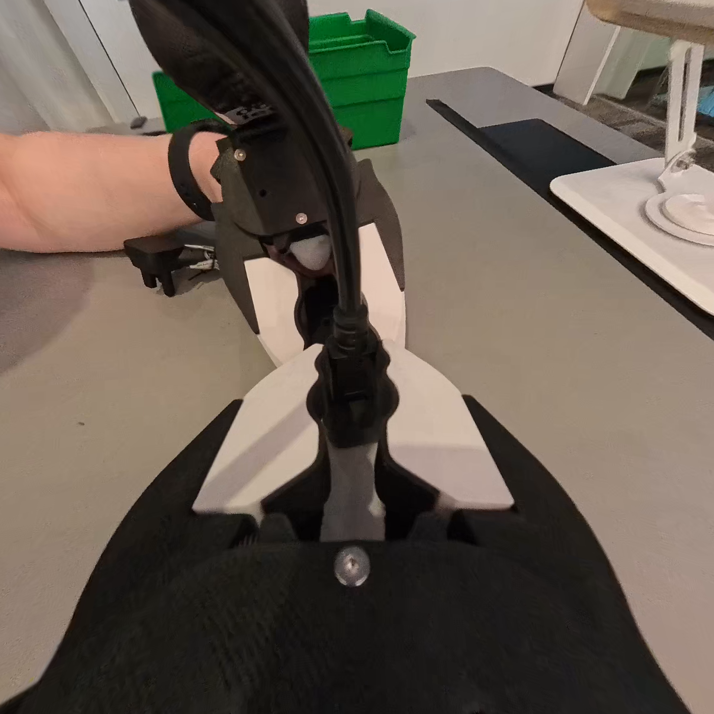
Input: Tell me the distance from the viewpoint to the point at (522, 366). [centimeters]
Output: It's about 19.9 cm away.
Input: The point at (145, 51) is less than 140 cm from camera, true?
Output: no
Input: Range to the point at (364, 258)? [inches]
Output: 6.5 in or so.
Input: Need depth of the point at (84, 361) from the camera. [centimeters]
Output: Close to 22.5 cm.
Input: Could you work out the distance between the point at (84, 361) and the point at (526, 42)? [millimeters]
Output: They're about 3599 mm apart.
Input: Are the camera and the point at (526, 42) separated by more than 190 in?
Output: no
